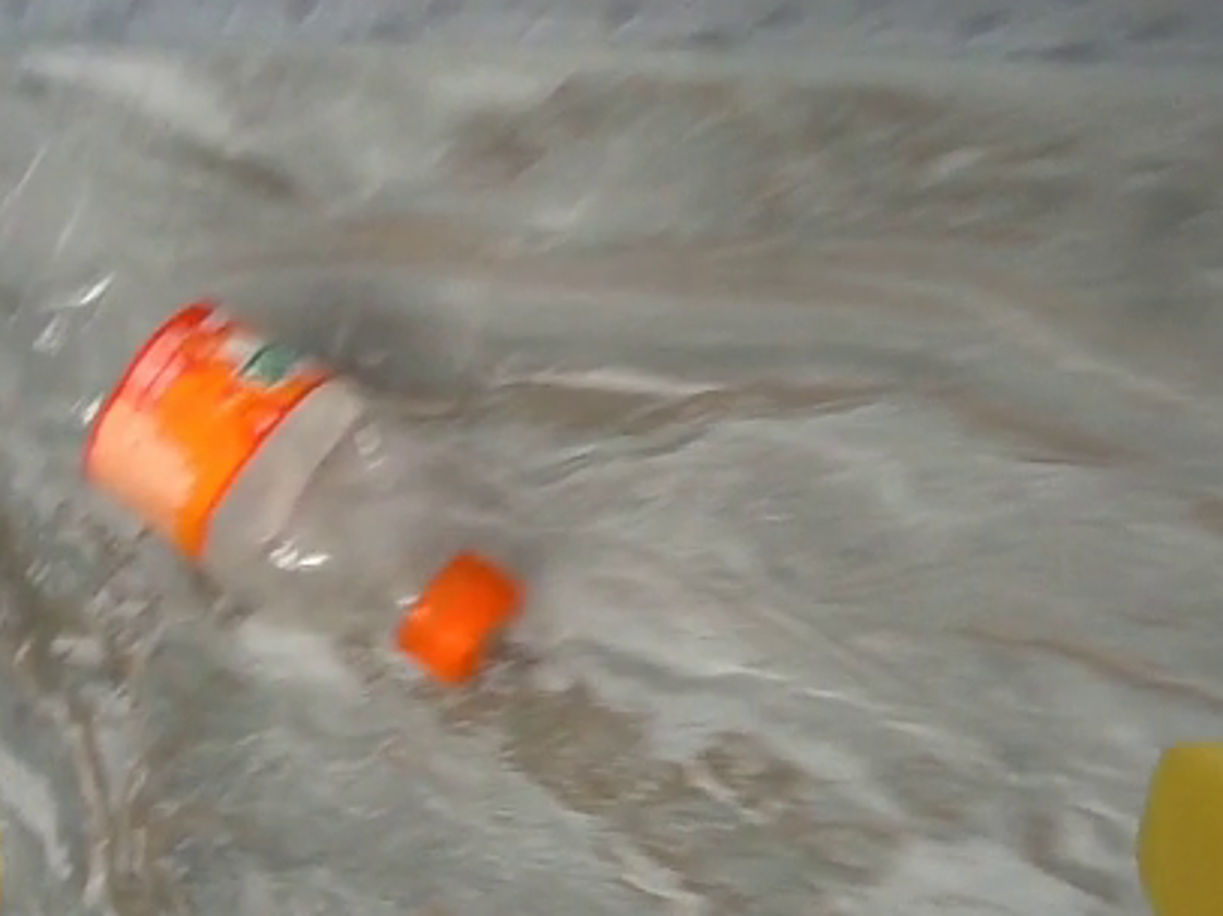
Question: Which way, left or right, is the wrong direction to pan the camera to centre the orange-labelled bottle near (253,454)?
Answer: right

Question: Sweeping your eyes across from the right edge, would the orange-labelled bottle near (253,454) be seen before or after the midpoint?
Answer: after

